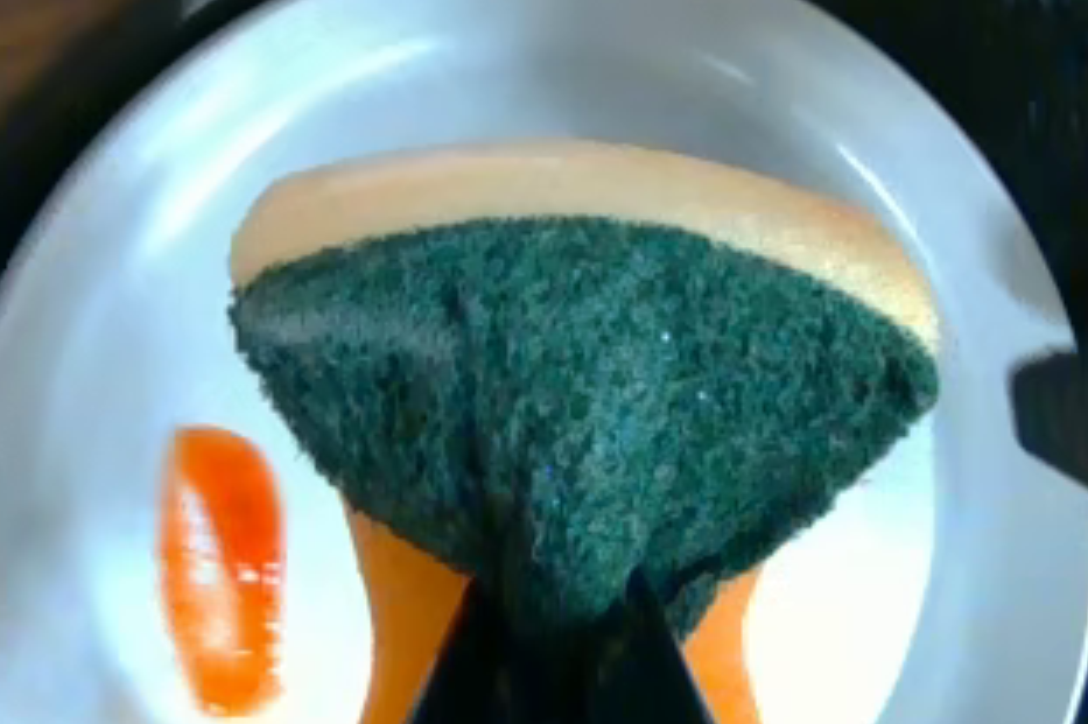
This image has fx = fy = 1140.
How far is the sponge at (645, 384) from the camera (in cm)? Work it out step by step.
Actual size ≈ 5.9 cm
Edge pixels: (277, 411), (936, 363)
Size in pixels = √((936 − 277)² + (411 − 363)²) = 661 px
Distance = focal length × actual size / size in pixels = 1140 × 5.9 / 661 = 10.2 cm
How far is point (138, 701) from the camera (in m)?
0.181
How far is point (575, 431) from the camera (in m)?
0.090
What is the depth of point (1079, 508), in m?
0.204
